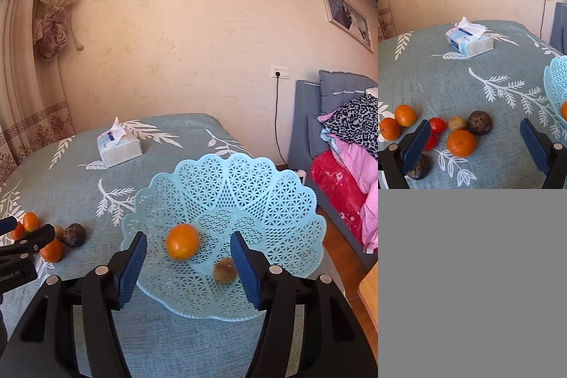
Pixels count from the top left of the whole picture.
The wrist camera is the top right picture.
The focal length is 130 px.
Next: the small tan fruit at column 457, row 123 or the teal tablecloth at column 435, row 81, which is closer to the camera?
Looks like the small tan fruit.
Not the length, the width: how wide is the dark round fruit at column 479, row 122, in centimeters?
4 centimeters, roughly.
